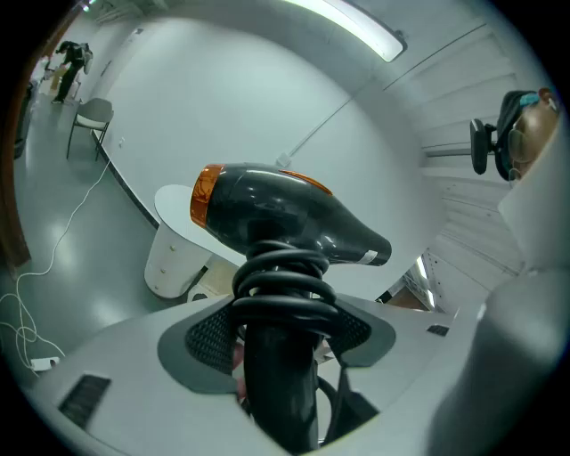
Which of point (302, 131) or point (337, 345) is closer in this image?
point (337, 345)

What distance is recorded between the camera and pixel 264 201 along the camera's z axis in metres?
0.10

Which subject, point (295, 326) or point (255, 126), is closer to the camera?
point (295, 326)

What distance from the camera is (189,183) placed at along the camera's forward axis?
0.98 meters

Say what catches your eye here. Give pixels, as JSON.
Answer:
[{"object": "coiled cord", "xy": [282, 289]}]

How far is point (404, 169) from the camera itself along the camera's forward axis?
1.02 meters

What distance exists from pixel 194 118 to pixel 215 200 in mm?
1355

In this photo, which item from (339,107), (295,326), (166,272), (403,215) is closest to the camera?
(295,326)

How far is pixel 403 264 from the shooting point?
53.30 inches

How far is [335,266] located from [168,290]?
1368mm

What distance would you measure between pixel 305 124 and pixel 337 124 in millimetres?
272

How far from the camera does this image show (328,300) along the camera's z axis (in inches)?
3.42

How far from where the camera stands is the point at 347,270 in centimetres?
130.3

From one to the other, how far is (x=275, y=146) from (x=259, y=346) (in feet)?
3.68

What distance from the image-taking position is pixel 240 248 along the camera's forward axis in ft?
0.35

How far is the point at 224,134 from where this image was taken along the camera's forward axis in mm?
889

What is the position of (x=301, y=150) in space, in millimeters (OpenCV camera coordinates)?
(132, -607, 957)

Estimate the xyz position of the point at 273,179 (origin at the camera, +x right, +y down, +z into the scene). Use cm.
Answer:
(-0.8, -3.8, 10.3)
